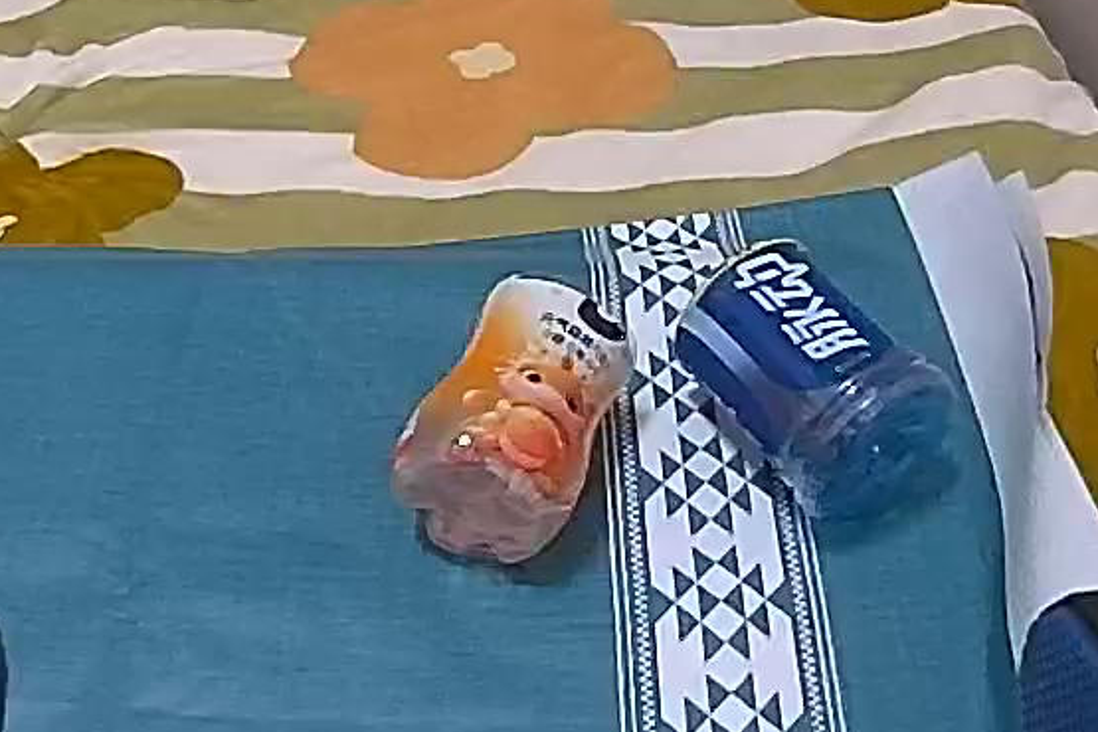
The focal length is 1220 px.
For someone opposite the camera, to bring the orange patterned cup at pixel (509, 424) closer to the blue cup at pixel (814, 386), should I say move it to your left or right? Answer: left
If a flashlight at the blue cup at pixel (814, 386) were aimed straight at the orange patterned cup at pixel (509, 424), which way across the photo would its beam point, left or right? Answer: left
